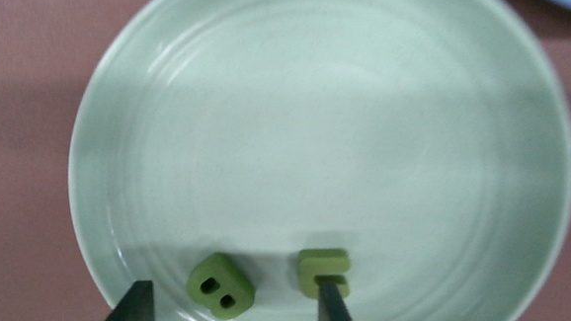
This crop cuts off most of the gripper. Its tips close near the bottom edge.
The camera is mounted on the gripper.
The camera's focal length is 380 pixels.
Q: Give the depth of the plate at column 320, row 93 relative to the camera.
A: 0.161 meters
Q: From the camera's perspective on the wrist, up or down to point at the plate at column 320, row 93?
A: up
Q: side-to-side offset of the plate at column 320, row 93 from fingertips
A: right by 0.036 meters
